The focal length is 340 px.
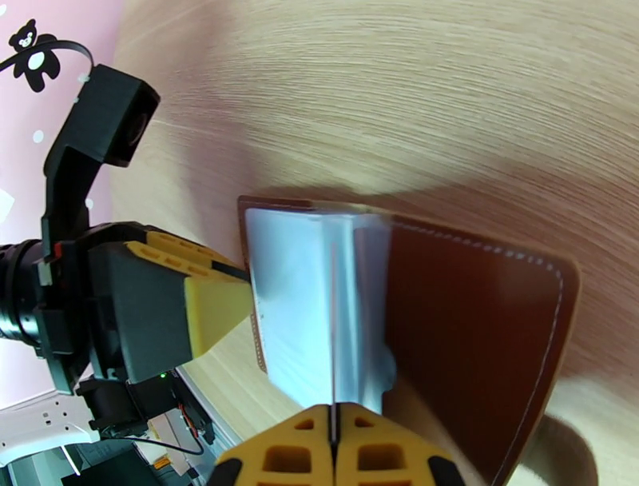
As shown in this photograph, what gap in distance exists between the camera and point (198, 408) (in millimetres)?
353

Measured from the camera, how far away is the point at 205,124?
7.17 inches

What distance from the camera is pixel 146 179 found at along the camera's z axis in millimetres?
288

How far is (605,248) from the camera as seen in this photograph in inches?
2.50

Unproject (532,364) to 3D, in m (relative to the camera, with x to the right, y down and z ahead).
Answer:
(0.057, 0.032, 0.078)

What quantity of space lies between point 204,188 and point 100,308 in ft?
0.35

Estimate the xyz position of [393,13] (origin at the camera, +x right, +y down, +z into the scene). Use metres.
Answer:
(0.021, -0.078, 0.087)

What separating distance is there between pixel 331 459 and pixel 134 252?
0.356 feet

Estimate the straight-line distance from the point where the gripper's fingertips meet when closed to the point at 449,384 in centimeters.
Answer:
3.8

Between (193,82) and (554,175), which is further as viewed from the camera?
(193,82)

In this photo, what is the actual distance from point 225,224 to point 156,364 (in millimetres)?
93

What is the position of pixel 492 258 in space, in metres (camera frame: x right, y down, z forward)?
(0.044, 0.002, 0.084)

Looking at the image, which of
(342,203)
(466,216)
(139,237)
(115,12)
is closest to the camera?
(466,216)

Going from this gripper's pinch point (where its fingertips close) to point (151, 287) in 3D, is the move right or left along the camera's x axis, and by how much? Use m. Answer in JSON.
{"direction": "left", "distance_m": 0.072}

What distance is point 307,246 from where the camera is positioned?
12.6cm

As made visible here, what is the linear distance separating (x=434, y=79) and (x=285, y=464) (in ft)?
0.37

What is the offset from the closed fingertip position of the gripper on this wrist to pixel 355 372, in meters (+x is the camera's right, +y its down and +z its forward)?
(0.007, -0.003, 0.032)

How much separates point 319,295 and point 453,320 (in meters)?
0.05

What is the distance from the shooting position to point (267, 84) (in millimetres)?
136

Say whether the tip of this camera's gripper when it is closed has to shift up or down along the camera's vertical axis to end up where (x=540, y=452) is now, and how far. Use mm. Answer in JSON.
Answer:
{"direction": "down", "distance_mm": 24}

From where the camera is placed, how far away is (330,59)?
110 mm

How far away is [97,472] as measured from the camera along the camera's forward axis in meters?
2.13

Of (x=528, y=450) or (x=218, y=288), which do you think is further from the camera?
(x=218, y=288)

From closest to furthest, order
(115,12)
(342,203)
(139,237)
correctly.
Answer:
(342,203) < (139,237) < (115,12)

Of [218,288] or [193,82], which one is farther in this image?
[193,82]

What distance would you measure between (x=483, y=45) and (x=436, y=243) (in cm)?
6.1

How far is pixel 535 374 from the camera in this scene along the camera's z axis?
78 mm
